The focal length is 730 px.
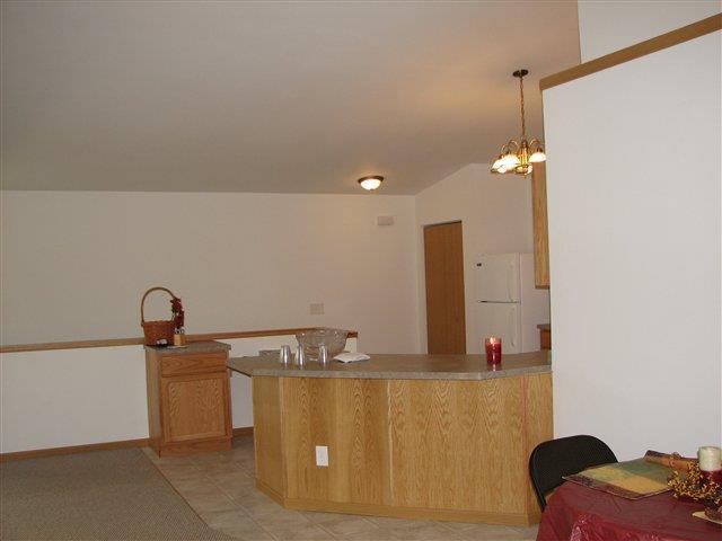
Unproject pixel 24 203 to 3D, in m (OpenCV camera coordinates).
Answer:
(-3.12, -0.62, 6.78)

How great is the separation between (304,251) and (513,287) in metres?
2.36

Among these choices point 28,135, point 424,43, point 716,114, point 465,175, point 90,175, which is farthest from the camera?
point 465,175

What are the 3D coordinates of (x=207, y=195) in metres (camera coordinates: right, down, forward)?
(-1.60, -0.78, 7.60)

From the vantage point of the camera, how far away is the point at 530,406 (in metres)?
3.82

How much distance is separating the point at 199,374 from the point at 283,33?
8.92 feet

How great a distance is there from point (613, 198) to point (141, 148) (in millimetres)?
4130

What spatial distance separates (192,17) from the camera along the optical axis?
4.08 meters

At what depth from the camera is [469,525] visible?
3.81 m

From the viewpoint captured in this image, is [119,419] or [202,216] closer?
[119,419]

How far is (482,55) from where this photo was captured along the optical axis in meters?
4.89

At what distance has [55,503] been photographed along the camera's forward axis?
4.53 m

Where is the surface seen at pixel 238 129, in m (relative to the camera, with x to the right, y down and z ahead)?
(-1.00, -1.15, 5.96)

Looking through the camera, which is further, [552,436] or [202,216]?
[202,216]

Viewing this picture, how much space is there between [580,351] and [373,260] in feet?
16.6

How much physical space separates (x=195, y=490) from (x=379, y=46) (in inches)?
121

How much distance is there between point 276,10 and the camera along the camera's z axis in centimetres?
406

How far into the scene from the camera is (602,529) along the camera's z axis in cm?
191

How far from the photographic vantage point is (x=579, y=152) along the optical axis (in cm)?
350

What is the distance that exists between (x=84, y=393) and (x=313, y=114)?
9.50ft

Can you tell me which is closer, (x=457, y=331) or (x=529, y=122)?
(x=529, y=122)

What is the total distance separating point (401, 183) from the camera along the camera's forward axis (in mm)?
8195

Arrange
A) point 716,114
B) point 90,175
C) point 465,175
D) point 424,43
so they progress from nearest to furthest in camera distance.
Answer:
point 716,114 < point 424,43 < point 90,175 < point 465,175
